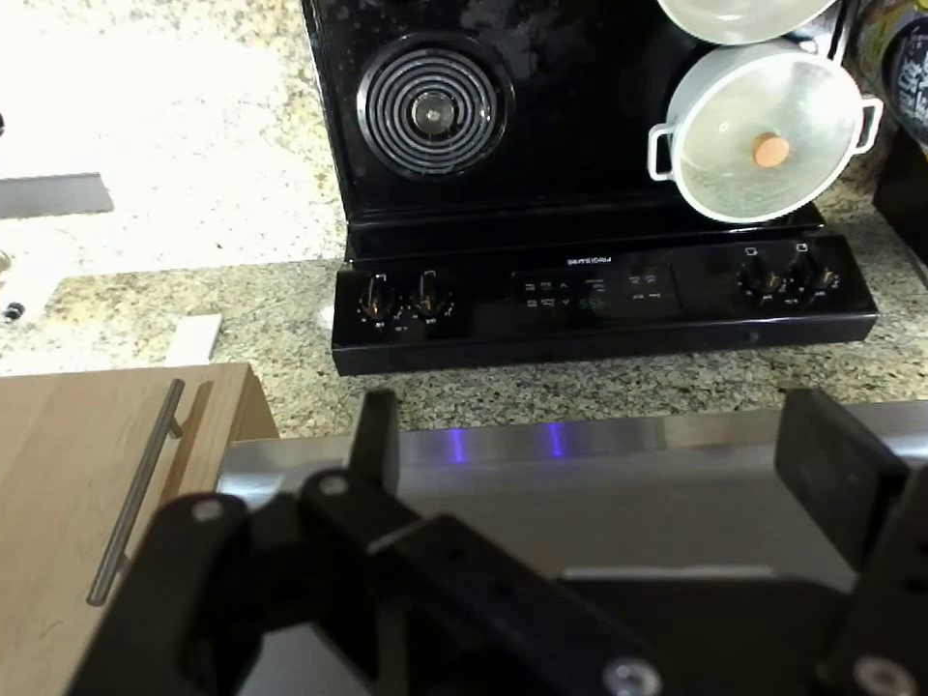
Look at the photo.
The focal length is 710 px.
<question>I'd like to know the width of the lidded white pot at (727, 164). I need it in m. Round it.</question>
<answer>About 0.25 m.</answer>
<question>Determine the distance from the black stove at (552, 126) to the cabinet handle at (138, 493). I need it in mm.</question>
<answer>Somewhere around 780 mm.</answer>
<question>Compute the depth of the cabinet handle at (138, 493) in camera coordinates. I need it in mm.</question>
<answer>The camera is 532 mm from the cabinet handle at (138, 493).</answer>
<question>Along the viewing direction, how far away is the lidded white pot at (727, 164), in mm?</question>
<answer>About 991 mm from the camera.</answer>
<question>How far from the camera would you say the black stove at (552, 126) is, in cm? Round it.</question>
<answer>The depth is 105 cm.</answer>
